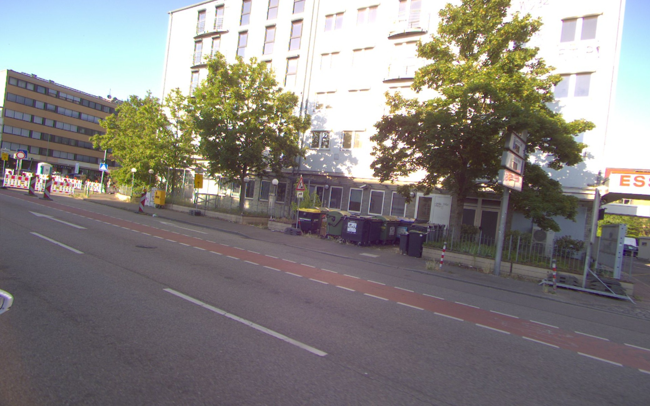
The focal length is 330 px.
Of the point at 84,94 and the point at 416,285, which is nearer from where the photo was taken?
the point at 416,285

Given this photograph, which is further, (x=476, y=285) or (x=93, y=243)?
(x=476, y=285)

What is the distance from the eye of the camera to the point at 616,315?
26.9ft

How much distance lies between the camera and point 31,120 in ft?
207

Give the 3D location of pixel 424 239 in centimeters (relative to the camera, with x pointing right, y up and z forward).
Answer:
(427, -114, 1457)

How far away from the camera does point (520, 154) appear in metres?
11.6

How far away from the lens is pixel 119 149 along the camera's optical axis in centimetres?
3109

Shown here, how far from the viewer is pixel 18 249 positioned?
6590mm

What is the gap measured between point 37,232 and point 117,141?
25.2 meters

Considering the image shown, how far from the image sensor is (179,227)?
15.6m

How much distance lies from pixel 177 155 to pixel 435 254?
69.4ft

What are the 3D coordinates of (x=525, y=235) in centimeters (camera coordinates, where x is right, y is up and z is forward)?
(935, -107, 1570)

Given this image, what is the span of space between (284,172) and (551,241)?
17.6 meters

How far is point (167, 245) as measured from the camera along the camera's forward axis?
9.60m

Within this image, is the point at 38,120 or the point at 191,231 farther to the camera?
the point at 38,120

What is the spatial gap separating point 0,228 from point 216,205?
15403 mm

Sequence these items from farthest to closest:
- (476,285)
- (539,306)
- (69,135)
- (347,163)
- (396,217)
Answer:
(69,135) → (347,163) → (396,217) → (476,285) → (539,306)

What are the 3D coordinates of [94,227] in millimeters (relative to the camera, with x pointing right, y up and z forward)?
(-7777, -490, 11210)

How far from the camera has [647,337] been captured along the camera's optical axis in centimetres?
641

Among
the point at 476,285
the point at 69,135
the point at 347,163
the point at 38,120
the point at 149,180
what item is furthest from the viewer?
the point at 69,135

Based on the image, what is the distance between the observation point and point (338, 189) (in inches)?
925

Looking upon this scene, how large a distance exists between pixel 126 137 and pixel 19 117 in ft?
170

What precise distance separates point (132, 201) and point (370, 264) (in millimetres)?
23210
